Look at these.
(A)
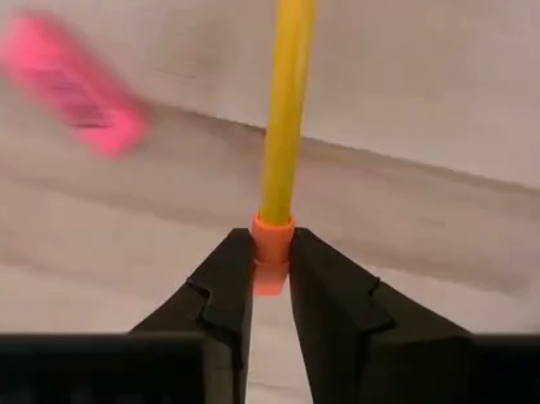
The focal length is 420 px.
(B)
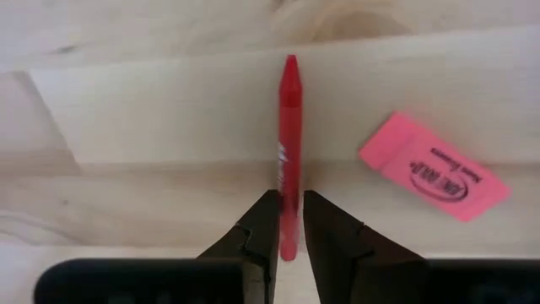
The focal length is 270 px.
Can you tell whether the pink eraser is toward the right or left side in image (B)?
right
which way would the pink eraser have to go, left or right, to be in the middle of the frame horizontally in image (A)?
right
